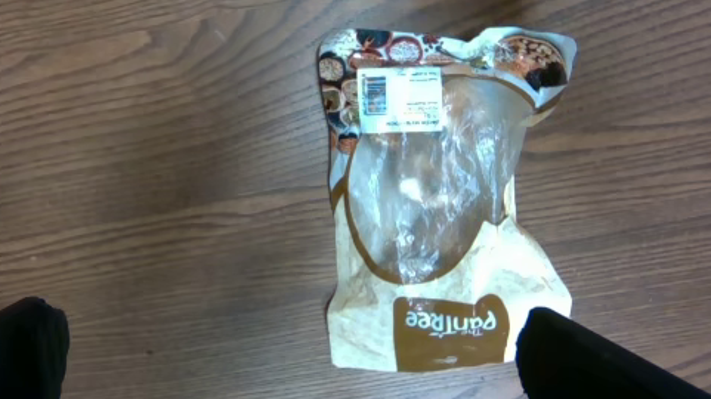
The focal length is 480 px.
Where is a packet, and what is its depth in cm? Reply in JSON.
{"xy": [435, 99], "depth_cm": 27.8}
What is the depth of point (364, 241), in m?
0.312
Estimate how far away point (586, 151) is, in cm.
31.8
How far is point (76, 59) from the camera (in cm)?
32.0
